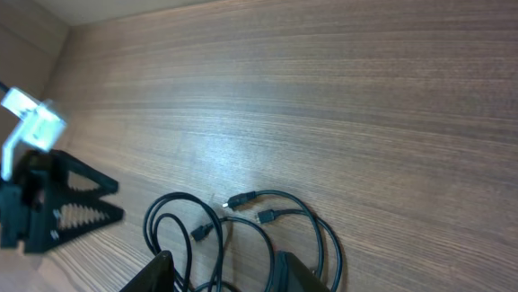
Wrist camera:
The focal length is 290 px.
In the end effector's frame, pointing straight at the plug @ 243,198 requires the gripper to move down.
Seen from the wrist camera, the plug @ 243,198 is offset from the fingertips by 2.1 centimetres right.
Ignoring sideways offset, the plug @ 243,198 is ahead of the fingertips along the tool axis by 28.1 centimetres.
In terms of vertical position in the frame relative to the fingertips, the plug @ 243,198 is further up.
